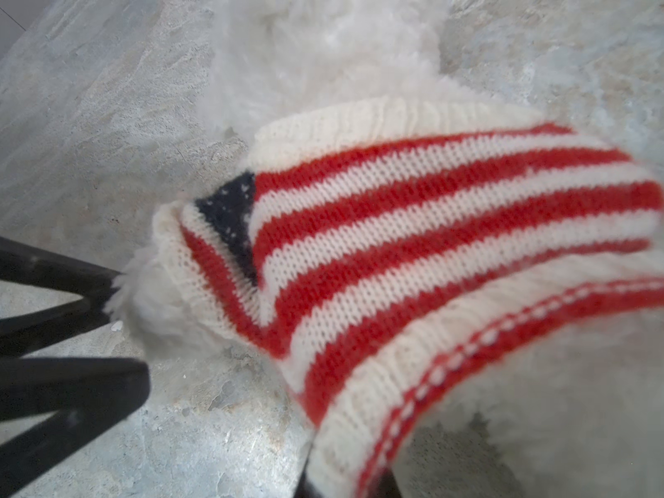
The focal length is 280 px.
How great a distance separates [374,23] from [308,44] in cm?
2.3

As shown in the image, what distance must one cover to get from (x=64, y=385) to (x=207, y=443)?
11.8cm

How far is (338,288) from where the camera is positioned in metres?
0.065

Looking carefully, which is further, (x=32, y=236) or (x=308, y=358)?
(x=32, y=236)

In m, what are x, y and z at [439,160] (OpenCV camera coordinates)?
(0.028, -0.021, 0.074)

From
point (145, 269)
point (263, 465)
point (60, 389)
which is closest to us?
point (60, 389)

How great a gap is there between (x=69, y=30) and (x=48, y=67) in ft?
0.185

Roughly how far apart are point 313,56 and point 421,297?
8.8 centimetres

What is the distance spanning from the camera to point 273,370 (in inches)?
6.23

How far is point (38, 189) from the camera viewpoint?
0.908 ft

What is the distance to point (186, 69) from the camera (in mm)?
281

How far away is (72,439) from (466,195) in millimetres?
114

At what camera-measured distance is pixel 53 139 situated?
30.0 cm

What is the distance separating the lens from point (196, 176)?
228 mm

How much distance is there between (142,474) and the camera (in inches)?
6.18

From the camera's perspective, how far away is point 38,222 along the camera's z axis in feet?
0.852

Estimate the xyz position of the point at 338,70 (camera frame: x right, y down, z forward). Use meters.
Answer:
(0.002, -0.057, 0.100)

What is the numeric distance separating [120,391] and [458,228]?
9.5 centimetres

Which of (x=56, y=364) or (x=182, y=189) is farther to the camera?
(x=182, y=189)

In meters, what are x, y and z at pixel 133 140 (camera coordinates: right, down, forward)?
(-0.178, -0.091, 0.265)

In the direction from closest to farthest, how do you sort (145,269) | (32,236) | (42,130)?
(145,269) < (32,236) < (42,130)

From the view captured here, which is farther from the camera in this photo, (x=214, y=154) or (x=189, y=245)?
(x=214, y=154)

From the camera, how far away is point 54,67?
1.147 ft
